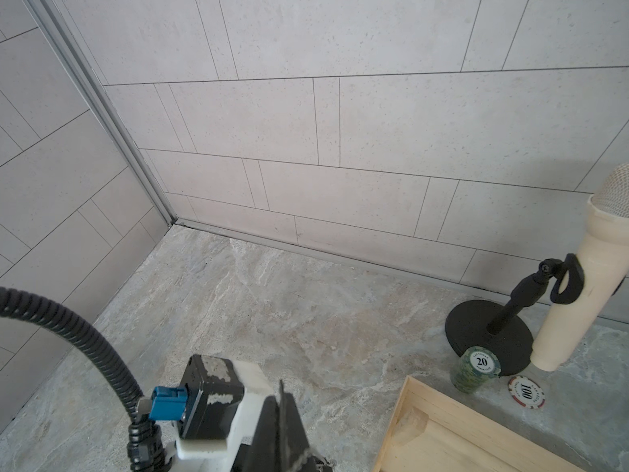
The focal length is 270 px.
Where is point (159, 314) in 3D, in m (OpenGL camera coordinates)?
(-0.337, -0.159, -0.536)

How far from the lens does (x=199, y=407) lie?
0.151 m

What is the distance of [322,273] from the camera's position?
1.880 ft

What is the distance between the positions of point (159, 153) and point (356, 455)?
666 mm

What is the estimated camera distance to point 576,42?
11.77 inches

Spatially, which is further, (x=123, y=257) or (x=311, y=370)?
(x=123, y=257)

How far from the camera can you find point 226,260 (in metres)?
0.616

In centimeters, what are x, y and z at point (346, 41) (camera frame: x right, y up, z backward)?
(3.5, 21.6, -34.7)

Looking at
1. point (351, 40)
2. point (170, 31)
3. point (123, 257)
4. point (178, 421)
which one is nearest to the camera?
point (178, 421)

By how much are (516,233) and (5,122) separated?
2.803 feet

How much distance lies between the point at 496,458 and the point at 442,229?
30.0cm

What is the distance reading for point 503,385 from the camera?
429 millimetres

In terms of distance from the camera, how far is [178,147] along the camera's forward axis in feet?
1.852

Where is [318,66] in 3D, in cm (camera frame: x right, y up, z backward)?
(0.2, 20.7, -37.4)

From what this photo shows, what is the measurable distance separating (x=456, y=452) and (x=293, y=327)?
0.925 ft

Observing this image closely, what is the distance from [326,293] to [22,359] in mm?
637

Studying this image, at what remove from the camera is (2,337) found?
16.79 inches

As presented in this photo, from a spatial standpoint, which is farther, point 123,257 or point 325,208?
point 123,257

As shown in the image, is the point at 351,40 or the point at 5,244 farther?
the point at 5,244

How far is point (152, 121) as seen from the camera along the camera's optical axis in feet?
1.769

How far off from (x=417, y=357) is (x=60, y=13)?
2.707 ft

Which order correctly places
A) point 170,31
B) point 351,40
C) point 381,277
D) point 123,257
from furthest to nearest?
point 123,257, point 381,277, point 170,31, point 351,40

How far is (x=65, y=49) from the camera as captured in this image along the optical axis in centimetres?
45.7
